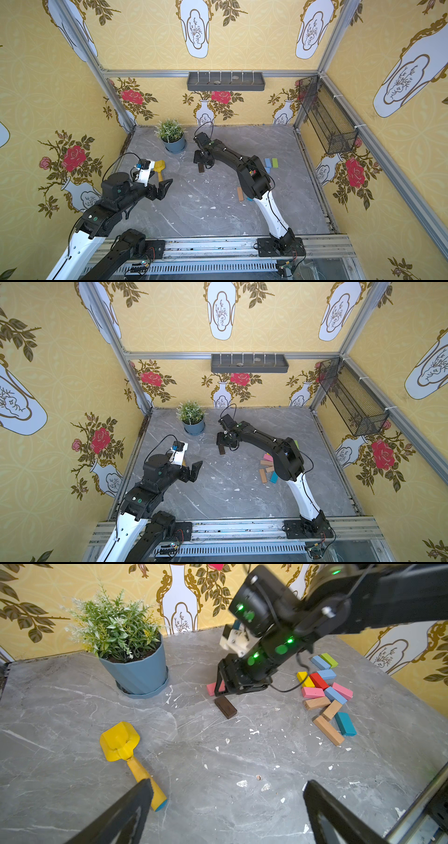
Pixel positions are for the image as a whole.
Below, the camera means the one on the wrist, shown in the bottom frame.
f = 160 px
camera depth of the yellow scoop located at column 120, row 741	31.4 cm
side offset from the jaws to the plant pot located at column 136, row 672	18.3 cm left
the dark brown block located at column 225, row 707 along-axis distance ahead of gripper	28.5 cm
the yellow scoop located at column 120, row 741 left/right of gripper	Left
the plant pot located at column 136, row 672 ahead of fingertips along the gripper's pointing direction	24.9 cm
